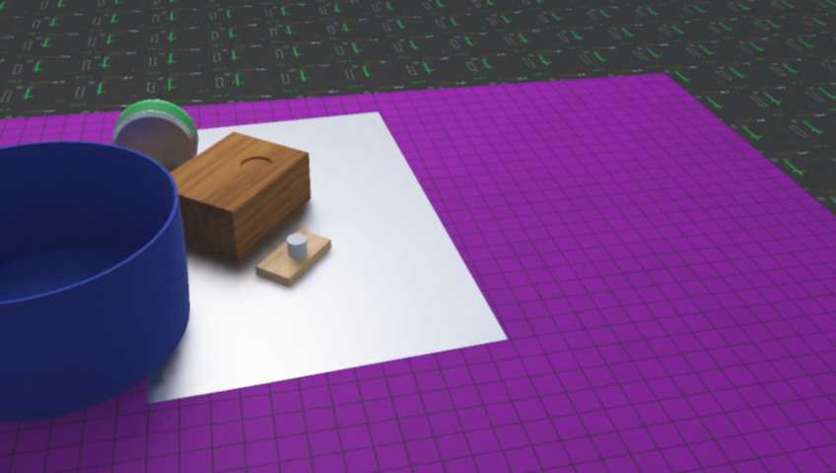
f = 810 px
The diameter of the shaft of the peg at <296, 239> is 0.7 in.
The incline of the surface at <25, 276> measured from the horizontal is 0°.
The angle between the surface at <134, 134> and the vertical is 0°.
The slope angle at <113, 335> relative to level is 88°.
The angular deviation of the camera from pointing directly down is 55°.
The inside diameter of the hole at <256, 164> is 1.2 in.
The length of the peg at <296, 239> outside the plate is 0.7 in.
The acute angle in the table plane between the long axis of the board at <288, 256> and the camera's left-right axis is 63°.
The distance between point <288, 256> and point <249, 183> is 3.2 in.
